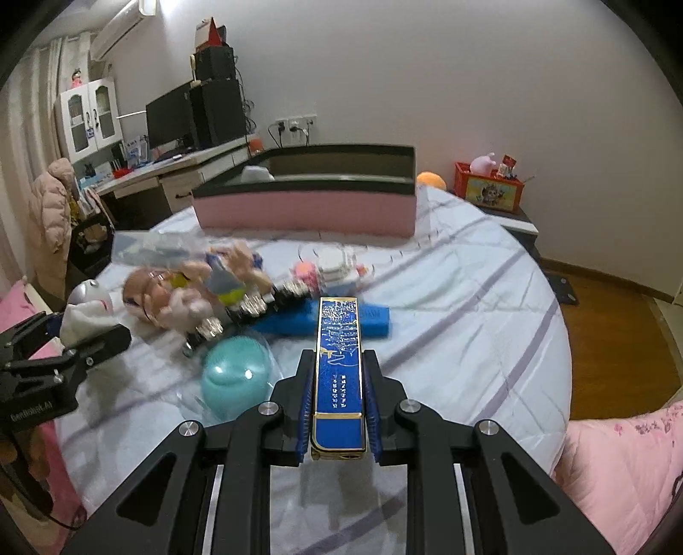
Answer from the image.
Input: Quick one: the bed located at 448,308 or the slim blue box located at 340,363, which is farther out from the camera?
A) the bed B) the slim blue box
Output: A
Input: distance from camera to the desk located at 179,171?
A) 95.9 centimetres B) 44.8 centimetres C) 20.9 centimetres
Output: A
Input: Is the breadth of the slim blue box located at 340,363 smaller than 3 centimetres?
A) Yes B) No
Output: A
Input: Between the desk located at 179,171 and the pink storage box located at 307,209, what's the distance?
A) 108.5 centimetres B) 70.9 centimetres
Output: A
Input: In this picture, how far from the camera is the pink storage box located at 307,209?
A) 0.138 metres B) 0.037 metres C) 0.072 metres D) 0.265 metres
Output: D
